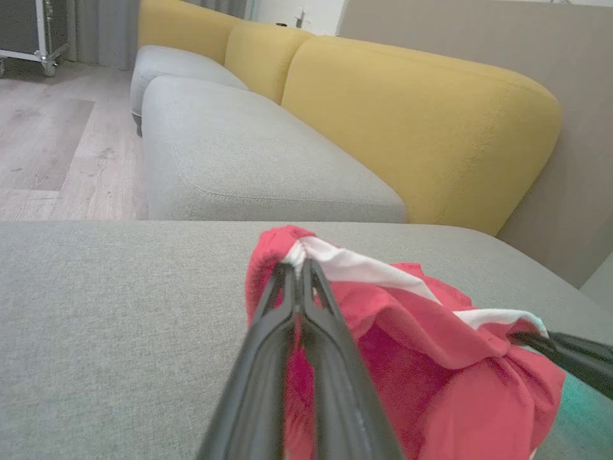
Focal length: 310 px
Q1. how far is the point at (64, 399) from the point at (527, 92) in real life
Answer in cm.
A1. 91.9cm

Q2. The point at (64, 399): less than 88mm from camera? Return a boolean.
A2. false

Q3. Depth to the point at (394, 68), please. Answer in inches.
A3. 37.6in

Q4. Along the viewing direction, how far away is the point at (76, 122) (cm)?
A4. 151.4cm

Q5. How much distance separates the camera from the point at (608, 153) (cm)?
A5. 75.1cm

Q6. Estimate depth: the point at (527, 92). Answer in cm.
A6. 70.4cm

